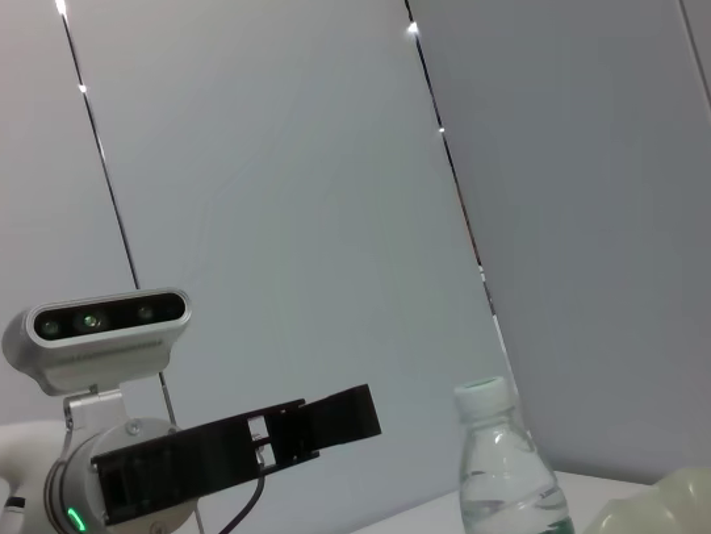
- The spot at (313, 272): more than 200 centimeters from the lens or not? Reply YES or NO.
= NO
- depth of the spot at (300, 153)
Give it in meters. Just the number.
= 0.922
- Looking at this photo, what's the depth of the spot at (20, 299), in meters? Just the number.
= 0.804
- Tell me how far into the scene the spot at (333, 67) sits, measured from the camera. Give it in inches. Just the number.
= 37.3
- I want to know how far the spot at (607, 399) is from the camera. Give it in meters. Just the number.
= 0.815
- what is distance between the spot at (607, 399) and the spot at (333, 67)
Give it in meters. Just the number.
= 0.486
